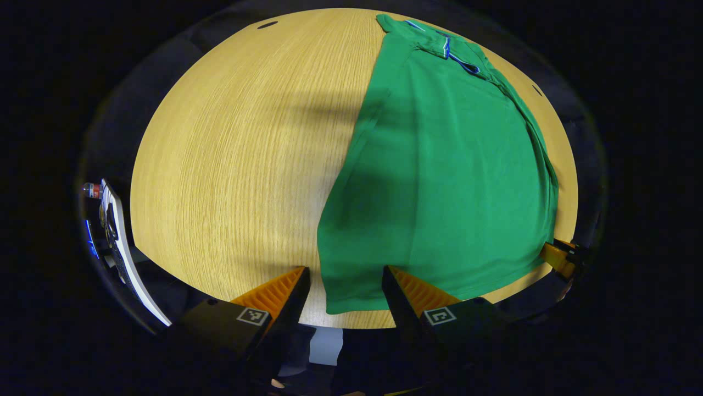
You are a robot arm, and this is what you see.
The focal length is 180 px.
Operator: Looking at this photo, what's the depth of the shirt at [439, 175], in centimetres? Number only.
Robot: 14.0
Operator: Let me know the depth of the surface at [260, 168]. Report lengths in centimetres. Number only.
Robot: 13.9
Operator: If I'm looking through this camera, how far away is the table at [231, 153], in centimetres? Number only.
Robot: 13.7
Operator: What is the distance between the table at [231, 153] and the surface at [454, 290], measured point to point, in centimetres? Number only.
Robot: 27.4
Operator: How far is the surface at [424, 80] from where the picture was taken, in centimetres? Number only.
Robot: 14.1
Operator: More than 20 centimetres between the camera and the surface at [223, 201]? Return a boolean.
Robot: False
